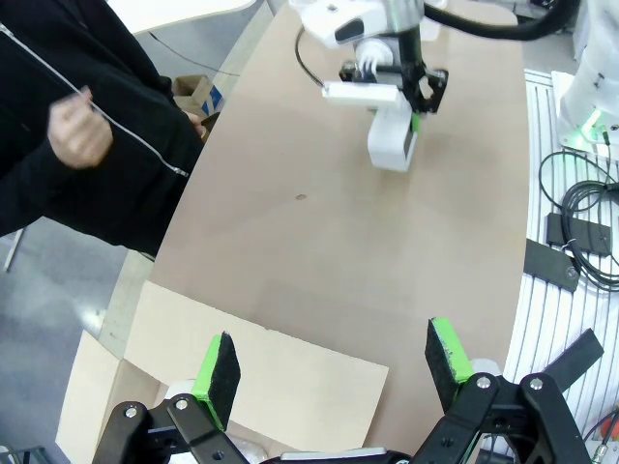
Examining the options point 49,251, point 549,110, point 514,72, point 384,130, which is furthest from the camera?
point 49,251

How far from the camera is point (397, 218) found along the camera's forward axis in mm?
508

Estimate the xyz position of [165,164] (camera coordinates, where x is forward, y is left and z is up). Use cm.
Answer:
(67.1, 29.5, 14.7)

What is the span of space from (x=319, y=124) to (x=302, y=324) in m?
0.349

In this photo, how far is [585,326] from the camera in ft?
1.586

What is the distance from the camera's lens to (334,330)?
47.8 centimetres

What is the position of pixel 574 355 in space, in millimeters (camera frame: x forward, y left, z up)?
(461, -467, -209)

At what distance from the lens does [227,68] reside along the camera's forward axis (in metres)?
2.101

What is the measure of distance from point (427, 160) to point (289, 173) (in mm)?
231

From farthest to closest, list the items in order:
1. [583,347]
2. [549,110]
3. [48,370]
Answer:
[48,370] → [549,110] → [583,347]

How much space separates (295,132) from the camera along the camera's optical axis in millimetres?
617

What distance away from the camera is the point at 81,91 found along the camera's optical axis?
0.471 metres

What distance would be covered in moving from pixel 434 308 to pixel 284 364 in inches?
8.58

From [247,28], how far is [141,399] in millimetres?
2539

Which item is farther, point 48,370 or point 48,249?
point 48,249

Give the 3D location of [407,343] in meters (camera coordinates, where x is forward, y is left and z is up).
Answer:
(0.443, -0.133, -0.145)

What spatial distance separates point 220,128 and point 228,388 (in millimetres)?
638

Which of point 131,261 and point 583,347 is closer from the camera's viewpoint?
point 583,347

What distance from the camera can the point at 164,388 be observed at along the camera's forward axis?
50.9 cm

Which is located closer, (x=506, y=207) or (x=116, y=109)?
(x=506, y=207)

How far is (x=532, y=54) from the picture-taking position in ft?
4.990

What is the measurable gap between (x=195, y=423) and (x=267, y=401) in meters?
0.306

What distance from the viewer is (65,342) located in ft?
5.559
